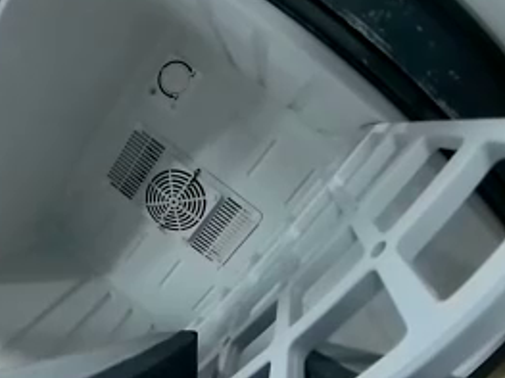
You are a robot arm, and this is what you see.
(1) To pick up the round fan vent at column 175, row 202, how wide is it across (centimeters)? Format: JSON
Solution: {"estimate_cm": 8.2}
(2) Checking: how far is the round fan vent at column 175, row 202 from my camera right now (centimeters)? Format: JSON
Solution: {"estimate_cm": 37.2}
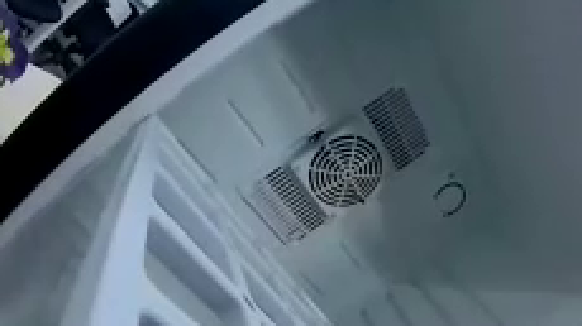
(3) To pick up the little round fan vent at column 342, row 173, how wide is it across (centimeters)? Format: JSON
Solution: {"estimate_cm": 8.3}
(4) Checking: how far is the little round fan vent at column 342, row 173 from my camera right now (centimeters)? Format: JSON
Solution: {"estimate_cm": 39.7}
